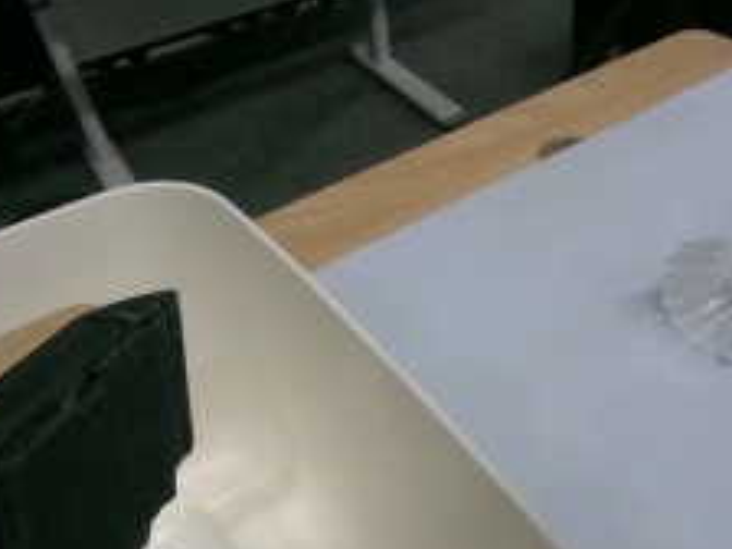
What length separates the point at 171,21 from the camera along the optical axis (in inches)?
68.35

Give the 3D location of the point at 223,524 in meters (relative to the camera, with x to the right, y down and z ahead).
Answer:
(-0.062, 0.111, 0.316)

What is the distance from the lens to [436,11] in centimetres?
228.1

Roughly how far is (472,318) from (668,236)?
0.140 metres

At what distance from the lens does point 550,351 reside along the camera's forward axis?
1.208 ft

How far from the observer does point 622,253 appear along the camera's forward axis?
0.418 meters

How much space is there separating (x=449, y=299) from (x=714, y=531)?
18.5 centimetres

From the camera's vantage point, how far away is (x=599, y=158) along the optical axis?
0.495 meters

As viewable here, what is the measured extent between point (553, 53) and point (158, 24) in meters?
1.048

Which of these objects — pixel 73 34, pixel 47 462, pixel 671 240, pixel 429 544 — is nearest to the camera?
pixel 47 462

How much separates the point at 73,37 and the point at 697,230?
5.090 feet

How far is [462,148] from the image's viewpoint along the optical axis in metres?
0.557

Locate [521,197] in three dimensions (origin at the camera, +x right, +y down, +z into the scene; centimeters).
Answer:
(10.5, -5.1, 47.1)

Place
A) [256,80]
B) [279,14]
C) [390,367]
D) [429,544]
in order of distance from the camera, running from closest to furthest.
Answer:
1. [390,367]
2. [429,544]
3. [256,80]
4. [279,14]

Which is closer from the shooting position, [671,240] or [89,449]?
[89,449]

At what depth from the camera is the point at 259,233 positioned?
0.227 meters

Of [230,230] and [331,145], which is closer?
[230,230]

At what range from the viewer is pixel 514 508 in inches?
5.85

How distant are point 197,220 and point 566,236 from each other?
0.844 ft

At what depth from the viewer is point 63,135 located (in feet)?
6.361

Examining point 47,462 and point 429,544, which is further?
point 429,544

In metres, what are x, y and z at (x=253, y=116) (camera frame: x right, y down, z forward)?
(-0.287, -0.412, 1.908)

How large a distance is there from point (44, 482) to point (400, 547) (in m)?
0.206
